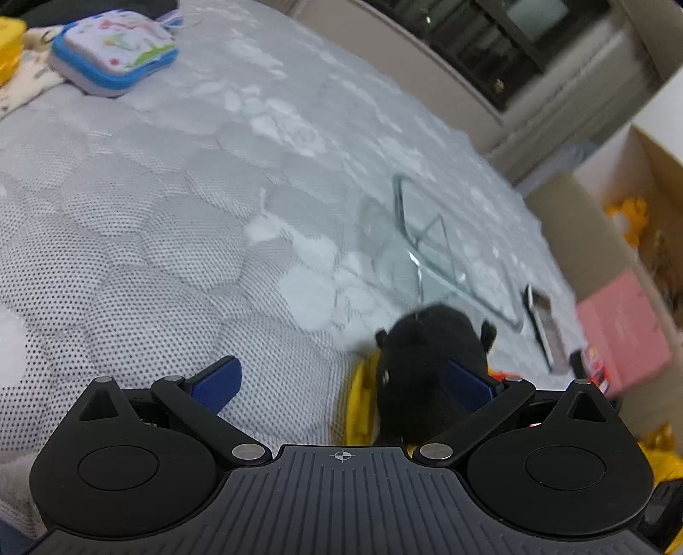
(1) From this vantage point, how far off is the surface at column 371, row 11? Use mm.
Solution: 1457 mm.
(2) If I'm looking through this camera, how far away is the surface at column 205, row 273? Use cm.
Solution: 18.1 cm.
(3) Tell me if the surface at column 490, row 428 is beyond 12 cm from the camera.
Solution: No.
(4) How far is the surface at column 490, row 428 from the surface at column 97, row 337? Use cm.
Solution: 16.5 cm.
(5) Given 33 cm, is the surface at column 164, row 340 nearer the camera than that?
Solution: Yes.
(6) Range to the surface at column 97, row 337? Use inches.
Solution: 4.7 in.
